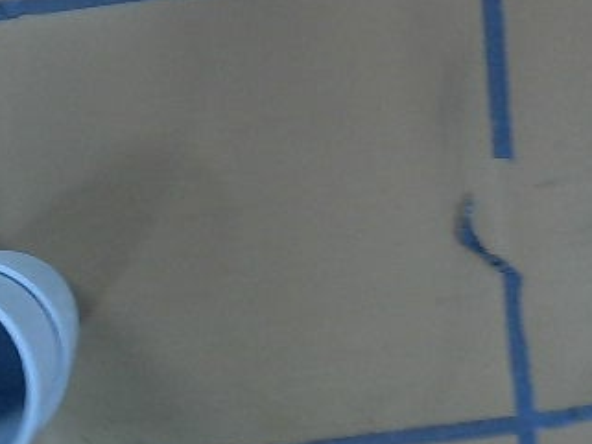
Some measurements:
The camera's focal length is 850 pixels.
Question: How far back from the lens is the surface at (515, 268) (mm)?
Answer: 432 millimeters.

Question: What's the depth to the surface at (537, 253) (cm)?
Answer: 43.2 centimeters.

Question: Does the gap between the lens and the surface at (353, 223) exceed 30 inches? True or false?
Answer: False.

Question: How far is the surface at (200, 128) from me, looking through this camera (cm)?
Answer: 41.1 centimeters.

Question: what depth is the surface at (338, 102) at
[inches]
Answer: 16.4 inches.

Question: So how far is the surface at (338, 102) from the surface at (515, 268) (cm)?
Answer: 12.0 centimeters.

